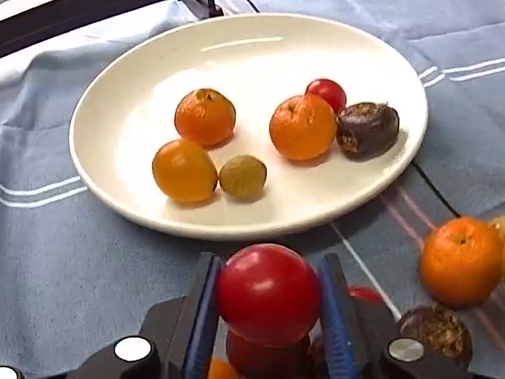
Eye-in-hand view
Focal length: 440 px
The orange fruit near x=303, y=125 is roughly 4.2 cm across.
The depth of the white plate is 38.8 cm.
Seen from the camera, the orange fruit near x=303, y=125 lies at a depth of 27.0 cm.
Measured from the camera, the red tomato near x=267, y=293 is 10.2 cm away.
